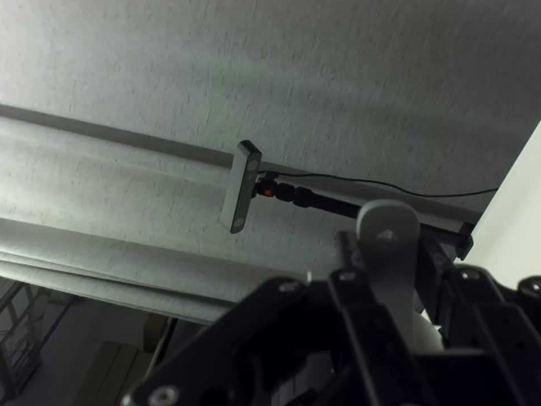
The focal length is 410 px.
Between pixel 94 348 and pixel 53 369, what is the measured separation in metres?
0.368

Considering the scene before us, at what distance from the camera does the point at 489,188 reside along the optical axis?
128.5 cm

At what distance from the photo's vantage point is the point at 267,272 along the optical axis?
1668mm

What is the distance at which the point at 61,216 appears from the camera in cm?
171.3

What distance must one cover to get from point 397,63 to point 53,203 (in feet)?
4.490

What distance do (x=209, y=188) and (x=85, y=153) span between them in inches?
17.40

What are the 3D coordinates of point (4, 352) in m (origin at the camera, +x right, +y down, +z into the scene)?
(-2.211, 1.249, 3.667)

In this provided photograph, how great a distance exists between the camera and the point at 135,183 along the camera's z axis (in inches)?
60.91

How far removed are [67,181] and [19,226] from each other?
0.425 meters

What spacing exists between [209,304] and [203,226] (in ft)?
1.267

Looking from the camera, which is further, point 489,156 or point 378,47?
point 489,156

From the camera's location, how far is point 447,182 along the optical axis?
1305 mm

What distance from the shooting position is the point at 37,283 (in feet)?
6.275

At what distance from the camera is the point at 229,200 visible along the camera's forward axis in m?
0.734

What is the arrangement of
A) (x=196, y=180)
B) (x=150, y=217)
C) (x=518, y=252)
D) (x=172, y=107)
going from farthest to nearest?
(x=150, y=217)
(x=196, y=180)
(x=172, y=107)
(x=518, y=252)

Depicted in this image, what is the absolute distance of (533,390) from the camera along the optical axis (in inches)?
2.75

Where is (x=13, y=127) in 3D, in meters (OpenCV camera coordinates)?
(-0.875, -0.257, 1.498)

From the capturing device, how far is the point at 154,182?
5.017 ft

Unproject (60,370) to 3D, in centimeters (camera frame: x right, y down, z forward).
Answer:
(-189.5, 151.6, 392.5)

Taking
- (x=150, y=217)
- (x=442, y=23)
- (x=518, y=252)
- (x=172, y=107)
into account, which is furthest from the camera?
(x=150, y=217)

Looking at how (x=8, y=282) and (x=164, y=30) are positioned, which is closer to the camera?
(x=164, y=30)

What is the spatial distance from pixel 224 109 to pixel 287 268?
26.10 inches

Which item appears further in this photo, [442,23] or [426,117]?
[426,117]
